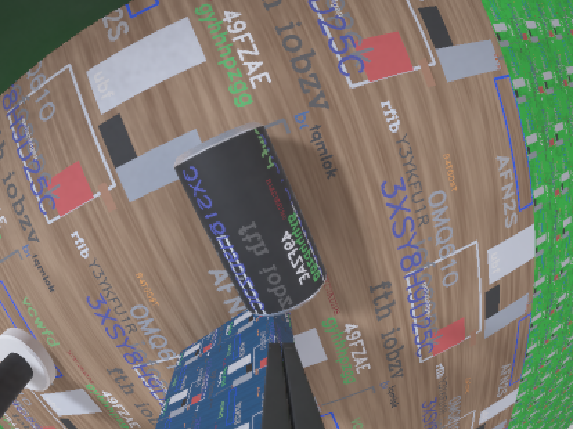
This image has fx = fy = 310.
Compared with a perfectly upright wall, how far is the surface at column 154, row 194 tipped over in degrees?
90
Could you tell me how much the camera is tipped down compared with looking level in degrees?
76
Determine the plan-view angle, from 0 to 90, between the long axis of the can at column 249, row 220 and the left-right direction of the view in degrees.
67
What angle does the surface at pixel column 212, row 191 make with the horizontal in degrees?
20
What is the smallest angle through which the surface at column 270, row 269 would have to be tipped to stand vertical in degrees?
89
